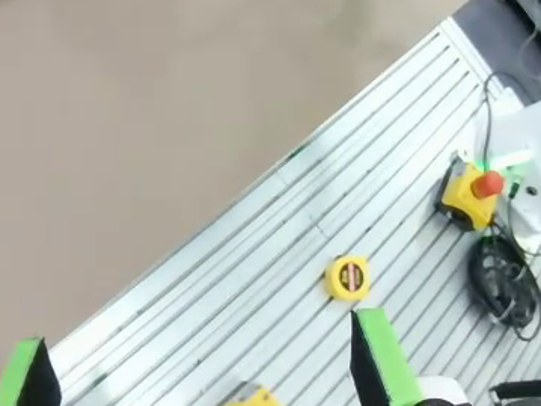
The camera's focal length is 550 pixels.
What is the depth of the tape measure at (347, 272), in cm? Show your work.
Actual span ≈ 5.8 cm
Endpoints: (347, 257), (347, 301)
Span in the image = 301 - 257 = 44 px
Depth = focal length · actual span / span in the image = 550 · 5.8 / 44 = 72.5 cm
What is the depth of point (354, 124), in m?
0.795
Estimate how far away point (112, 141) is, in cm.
52.5
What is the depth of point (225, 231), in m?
0.687
